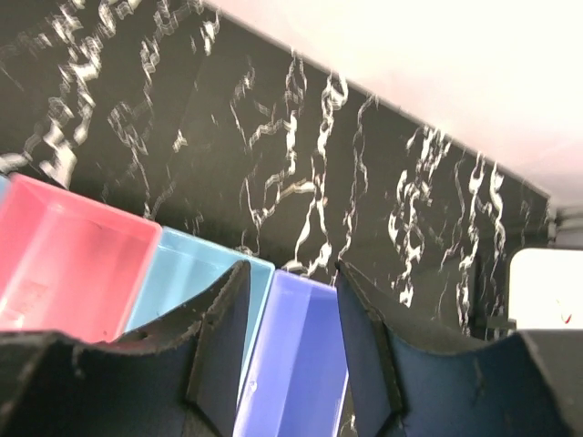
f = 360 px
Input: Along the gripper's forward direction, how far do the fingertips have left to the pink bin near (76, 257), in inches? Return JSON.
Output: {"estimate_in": 2.2}
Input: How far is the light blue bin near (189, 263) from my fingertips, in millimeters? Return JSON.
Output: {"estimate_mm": 148}
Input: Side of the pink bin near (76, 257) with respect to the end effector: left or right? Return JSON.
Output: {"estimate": "left"}
